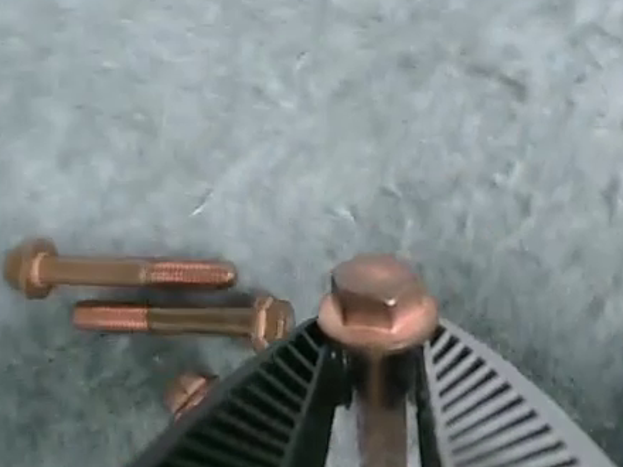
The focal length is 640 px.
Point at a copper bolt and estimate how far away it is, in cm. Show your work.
Position in the image: (36, 269)
Opposite edges: (4, 268), (235, 268)
Apparent span = 235 - 4 = 231 px
Actual span ~ 7.6 cm
Distance = focal length * actual span / apparent span = 640 * 7.6 / 231 = 21.1 cm
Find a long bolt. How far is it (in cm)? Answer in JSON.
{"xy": [378, 309], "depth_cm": 10.9}
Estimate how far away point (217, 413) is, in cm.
9.6
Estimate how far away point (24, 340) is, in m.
0.215
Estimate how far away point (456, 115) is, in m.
0.225
